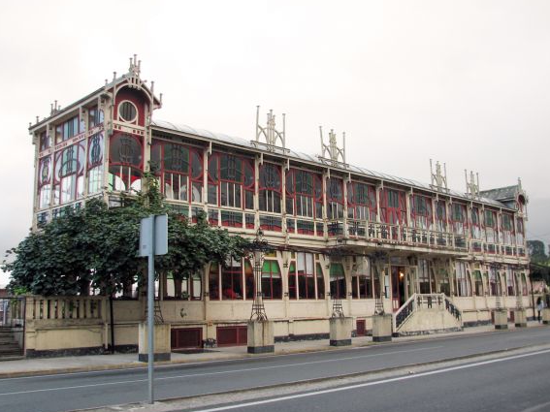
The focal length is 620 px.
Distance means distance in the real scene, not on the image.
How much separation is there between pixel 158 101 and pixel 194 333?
390 inches

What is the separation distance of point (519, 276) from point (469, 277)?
910cm

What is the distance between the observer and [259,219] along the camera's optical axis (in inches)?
1170

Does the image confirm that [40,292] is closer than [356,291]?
Yes

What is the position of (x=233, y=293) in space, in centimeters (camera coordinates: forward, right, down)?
(2821, -189, 396)

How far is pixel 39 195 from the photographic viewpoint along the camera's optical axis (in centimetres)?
2855

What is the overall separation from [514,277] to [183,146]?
3419 cm

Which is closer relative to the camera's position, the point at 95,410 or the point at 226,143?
the point at 95,410

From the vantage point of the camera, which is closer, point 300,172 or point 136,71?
point 136,71

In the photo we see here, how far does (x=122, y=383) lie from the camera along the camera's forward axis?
1423 cm

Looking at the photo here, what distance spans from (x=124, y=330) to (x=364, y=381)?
13147mm

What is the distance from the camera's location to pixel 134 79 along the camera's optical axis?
25.4 metres

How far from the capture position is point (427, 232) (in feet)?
126

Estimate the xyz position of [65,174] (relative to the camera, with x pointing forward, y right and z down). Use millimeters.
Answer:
(27082, -9132, -1395)

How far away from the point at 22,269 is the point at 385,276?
21.4 m

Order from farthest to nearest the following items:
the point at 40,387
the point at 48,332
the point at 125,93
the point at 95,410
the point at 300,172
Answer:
the point at 300,172, the point at 125,93, the point at 48,332, the point at 40,387, the point at 95,410

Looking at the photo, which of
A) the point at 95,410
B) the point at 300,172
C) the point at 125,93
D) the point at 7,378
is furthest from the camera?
the point at 300,172

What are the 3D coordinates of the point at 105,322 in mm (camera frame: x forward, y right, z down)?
(23224, -6346, 4352)

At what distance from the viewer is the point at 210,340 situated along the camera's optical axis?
87.6 feet

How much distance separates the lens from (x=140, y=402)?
1057cm

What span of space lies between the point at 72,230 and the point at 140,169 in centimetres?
414

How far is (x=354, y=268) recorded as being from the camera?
113 ft

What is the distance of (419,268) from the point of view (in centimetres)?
4005
